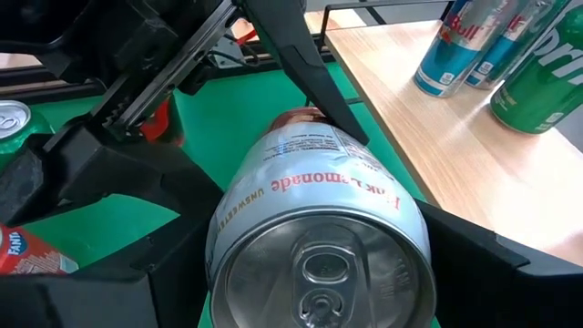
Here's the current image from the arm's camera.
### If a zoomed-in crop is centered on the silver can at pixel (319, 241) and I want it on the red can at pixel (29, 256) instead, which way do I slide the crop, left or right?
Options: right | left
left

### Working left-to-right across the frame, which of the silver can at pixel (319, 241) and the red can at pixel (29, 256) gets handled last, the silver can at pixel (319, 241) or the red can at pixel (29, 256)?
Options: the red can | the silver can
the silver can

### Rebuilding this photo as paper cutout layers, should the silver can at pixel (319, 241) be placed behind the red can at pixel (29, 256)?
Options: no | yes
no

